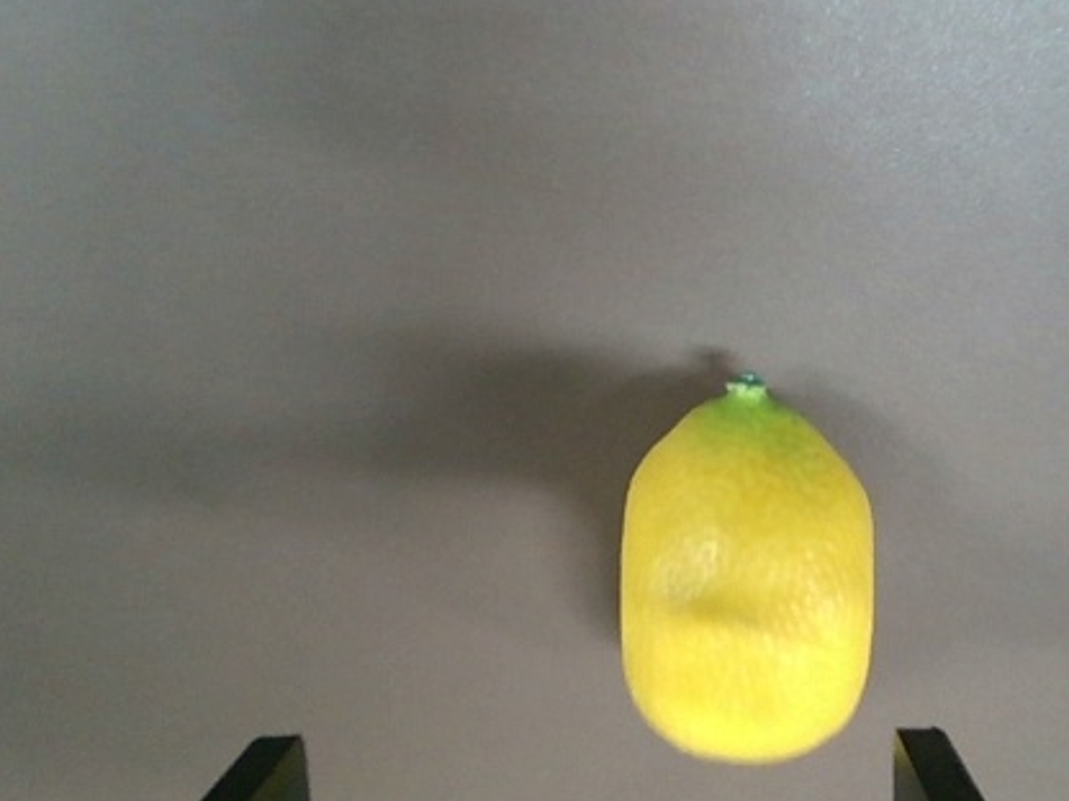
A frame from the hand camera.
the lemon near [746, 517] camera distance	7.8 inches
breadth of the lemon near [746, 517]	2.1 inches
